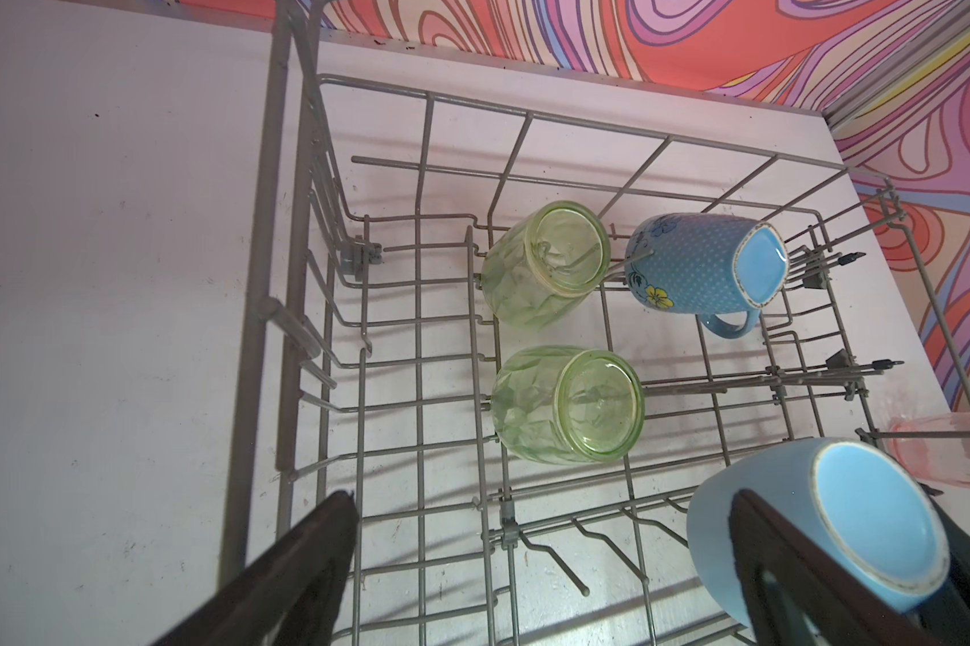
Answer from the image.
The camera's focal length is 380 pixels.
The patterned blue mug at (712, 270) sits 27 cm from the camera.
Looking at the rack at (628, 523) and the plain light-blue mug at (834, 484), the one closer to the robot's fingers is the plain light-blue mug.
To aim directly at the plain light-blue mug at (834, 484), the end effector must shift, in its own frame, down.
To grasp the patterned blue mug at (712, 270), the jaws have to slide right.
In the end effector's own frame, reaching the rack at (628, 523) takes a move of 8 cm to the right, 23 cm down and 16 cm forward.
